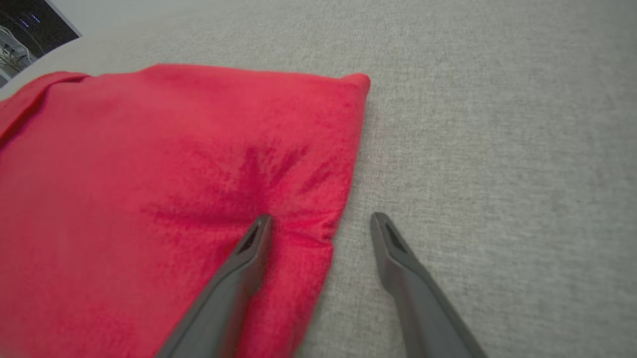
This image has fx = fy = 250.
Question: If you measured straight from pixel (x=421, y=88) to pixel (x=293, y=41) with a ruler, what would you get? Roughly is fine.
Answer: Estimated: 118 millimetres.

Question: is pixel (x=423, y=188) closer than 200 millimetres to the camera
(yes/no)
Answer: yes

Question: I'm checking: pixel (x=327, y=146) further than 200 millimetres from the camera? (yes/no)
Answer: no

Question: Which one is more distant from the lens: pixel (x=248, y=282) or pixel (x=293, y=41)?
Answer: It would be pixel (x=293, y=41).

